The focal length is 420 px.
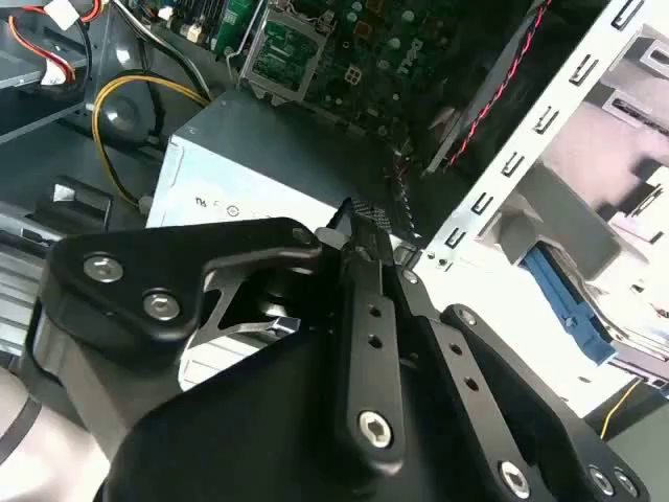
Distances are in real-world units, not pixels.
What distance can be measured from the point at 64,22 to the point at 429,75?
0.238m

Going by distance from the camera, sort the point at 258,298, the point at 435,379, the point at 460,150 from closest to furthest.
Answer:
the point at 435,379 < the point at 258,298 < the point at 460,150

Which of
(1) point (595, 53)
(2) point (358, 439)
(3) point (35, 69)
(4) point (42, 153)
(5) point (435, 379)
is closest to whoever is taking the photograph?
(2) point (358, 439)

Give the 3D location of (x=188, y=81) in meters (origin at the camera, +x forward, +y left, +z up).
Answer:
(0.326, 0.114, 0.133)

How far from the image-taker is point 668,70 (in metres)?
0.294

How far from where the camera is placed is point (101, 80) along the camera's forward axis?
330 mm

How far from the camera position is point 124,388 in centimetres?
6.6

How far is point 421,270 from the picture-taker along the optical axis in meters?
0.220

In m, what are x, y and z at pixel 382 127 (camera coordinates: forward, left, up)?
(0.329, -0.039, 0.097)

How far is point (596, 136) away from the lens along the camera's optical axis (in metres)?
0.341

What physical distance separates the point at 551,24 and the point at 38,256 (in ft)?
0.921

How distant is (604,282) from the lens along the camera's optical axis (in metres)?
0.251

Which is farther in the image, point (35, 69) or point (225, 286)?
point (35, 69)

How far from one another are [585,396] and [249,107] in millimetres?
532

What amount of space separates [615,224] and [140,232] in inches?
16.19

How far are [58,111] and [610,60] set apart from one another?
34.4 centimetres

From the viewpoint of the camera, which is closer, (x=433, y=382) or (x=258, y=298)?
(x=433, y=382)

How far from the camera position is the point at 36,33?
25.9 cm

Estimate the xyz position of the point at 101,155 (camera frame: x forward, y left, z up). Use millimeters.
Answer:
(293, 164, 67)

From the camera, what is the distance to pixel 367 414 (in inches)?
2.58

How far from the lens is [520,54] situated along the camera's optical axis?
16.7 centimetres

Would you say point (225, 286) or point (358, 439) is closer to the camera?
point (358, 439)

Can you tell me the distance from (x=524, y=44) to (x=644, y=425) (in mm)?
2148
